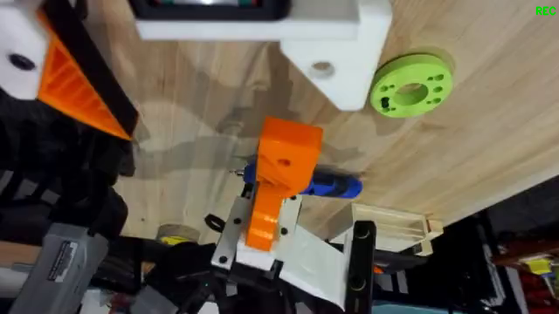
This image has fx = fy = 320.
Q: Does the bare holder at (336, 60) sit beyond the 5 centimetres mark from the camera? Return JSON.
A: {"value": true}
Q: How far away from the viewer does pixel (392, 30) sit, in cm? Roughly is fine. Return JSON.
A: {"value_cm": 32}
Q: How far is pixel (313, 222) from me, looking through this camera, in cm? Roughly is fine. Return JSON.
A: {"value_cm": 76}
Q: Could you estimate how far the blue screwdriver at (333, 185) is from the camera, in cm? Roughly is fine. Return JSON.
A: {"value_cm": 54}
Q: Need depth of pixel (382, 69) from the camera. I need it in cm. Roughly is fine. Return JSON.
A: {"value_cm": 35}
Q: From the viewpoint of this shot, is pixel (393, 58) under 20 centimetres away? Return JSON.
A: {"value": false}
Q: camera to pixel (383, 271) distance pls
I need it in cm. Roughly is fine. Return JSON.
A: {"value_cm": 87}
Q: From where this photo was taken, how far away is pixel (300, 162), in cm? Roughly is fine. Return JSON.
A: {"value_cm": 20}
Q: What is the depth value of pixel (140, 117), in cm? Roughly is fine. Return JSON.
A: {"value_cm": 45}
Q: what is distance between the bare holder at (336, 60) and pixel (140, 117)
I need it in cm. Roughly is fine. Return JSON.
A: {"value_cm": 39}
